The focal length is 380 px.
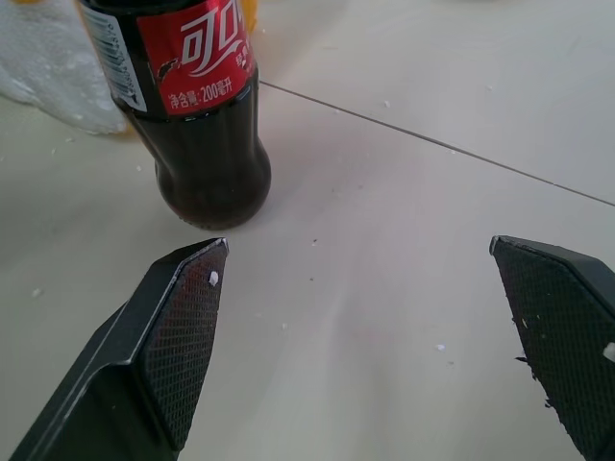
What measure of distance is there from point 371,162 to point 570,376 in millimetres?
182

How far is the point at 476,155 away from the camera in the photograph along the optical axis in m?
0.25

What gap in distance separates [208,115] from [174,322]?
94 millimetres

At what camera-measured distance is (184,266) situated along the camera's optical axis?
0.08 m

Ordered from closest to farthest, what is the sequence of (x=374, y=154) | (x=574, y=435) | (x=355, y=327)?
(x=574, y=435) → (x=355, y=327) → (x=374, y=154)

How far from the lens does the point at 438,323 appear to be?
17.9cm

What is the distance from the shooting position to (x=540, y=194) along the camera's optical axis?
0.755 ft

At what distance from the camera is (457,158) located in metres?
0.24

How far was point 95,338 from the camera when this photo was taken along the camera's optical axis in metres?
0.06

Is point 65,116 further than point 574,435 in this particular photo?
Yes

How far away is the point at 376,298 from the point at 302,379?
0.05 meters

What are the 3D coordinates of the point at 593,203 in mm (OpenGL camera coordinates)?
(177, 16, -228)

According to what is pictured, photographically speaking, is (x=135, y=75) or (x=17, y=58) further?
(x=17, y=58)

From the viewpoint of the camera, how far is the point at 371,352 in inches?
6.79

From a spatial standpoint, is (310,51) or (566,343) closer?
(566,343)

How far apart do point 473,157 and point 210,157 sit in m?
0.17

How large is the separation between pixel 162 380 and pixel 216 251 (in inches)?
1.48

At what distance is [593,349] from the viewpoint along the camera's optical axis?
6.4 cm

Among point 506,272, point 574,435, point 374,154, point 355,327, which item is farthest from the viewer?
point 374,154

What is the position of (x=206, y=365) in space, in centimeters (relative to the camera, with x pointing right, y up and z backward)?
(-2.1, -3.0, -8.2)

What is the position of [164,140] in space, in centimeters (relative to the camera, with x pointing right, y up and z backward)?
(-5.4, 3.5, -14.7)

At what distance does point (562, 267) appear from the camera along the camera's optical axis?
72 millimetres

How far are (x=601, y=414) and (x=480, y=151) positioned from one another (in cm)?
21.3
